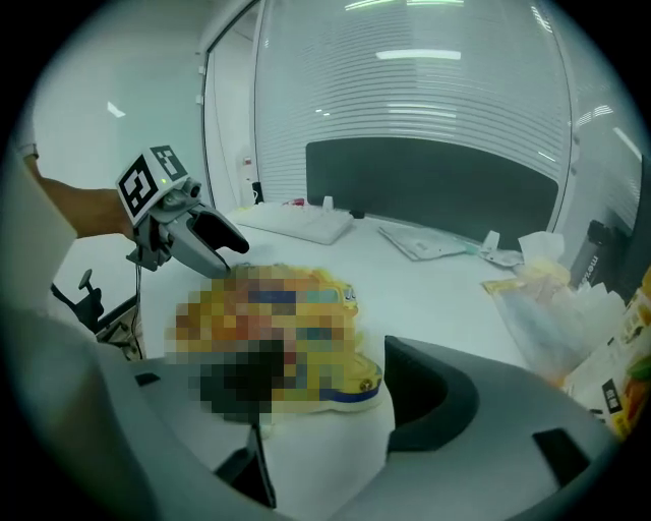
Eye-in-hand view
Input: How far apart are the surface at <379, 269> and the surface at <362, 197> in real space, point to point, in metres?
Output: 0.324 m
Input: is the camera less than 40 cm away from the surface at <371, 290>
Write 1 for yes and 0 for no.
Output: 1
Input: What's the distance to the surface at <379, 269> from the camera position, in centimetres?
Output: 24.0 cm
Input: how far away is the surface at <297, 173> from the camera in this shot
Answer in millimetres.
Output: 604 mm
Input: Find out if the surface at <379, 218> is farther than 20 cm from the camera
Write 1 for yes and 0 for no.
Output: 1
